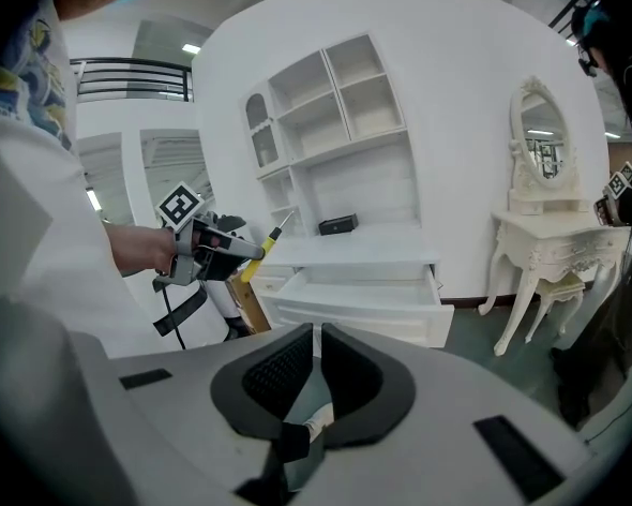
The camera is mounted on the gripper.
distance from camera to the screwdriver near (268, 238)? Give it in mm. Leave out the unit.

286

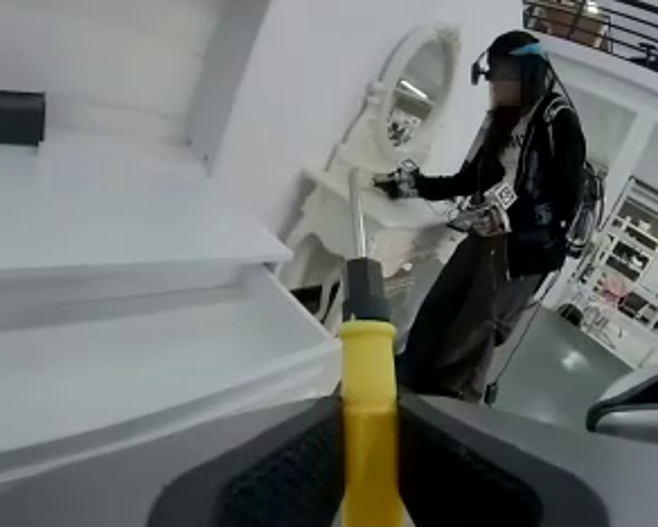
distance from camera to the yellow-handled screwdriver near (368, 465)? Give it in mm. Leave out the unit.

103

